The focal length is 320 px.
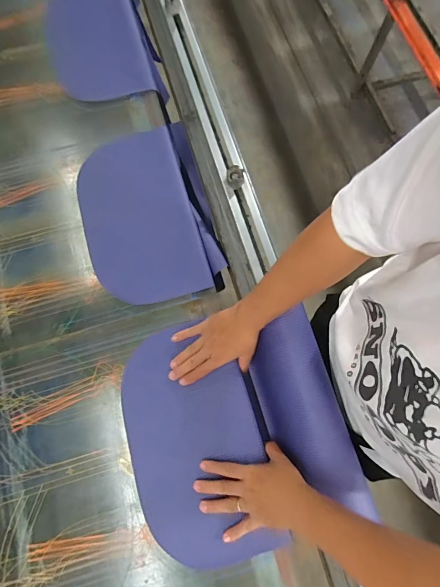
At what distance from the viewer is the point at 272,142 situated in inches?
62.78

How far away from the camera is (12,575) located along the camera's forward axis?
1.672 ft

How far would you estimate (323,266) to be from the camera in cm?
41.8

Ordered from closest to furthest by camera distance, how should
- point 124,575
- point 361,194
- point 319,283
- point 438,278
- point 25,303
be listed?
1. point 438,278
2. point 361,194
3. point 319,283
4. point 124,575
5. point 25,303

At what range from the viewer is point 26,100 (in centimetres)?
73.9

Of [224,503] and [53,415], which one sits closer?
[224,503]

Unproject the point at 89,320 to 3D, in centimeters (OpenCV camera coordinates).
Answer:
(-25.0, 5.2, 61.2)

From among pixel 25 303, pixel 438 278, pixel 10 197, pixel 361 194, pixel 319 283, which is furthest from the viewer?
pixel 10 197

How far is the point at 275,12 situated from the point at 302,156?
3.153 feet

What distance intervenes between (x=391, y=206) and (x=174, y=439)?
495 mm

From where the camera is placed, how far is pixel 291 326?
56.9cm

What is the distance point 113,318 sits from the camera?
61.2cm

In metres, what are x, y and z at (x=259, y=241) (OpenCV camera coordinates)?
(0.080, -0.105, 0.642)

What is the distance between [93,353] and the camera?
597 mm

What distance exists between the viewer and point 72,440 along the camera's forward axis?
1.837 ft

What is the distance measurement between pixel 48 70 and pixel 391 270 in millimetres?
926

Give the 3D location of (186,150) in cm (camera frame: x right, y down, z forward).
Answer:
(-7.7, -32.4, 72.4)

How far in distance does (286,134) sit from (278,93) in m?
0.262

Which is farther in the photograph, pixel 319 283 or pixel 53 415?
pixel 53 415

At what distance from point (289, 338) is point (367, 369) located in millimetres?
193

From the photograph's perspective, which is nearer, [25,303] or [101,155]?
[25,303]

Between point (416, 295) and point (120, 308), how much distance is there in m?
0.489

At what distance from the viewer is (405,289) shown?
329 millimetres
